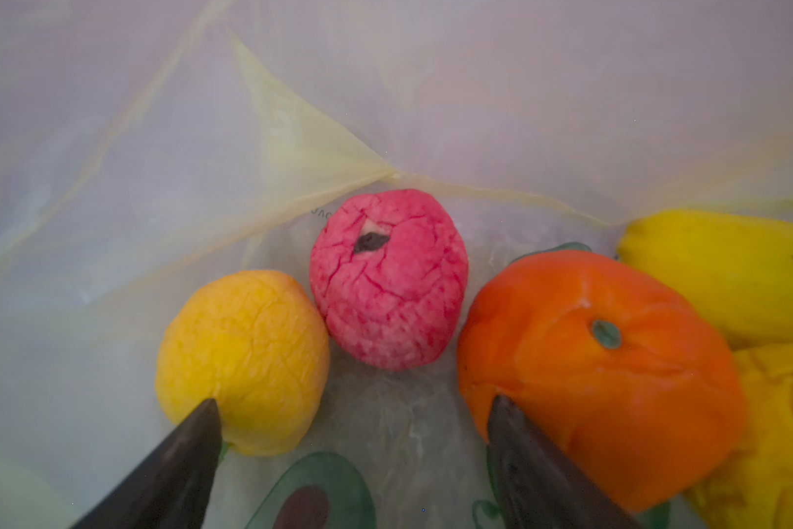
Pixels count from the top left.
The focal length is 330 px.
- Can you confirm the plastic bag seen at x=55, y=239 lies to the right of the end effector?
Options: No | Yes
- No
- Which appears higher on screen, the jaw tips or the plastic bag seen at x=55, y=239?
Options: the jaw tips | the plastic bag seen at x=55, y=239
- the plastic bag seen at x=55, y=239
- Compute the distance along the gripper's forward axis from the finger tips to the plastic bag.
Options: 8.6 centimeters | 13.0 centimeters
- 13.0 centimeters
